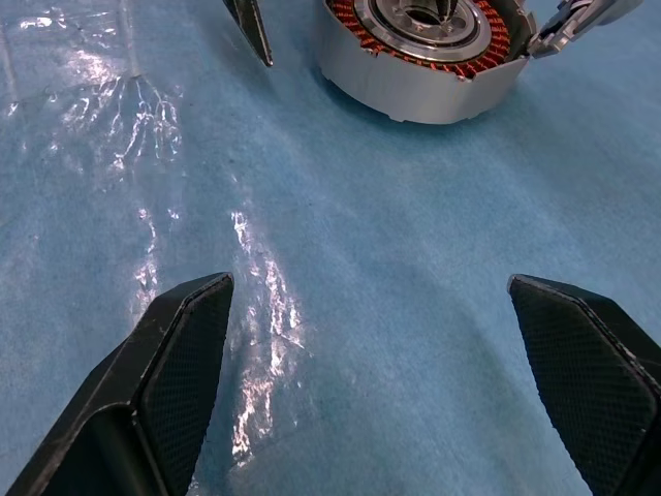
**Check whether the distance from the camera to the spot at (527, 117) exceeds 40 cm. Yes or no?**
no

**Which has the lower depth value, the spot at (304, 270) or the spot at (250, 442)?**
spot at (250, 442)

**At what distance from the camera does the spot at (334, 254) appear in centimeters? No need to be exact. Leave out the unit.**
14

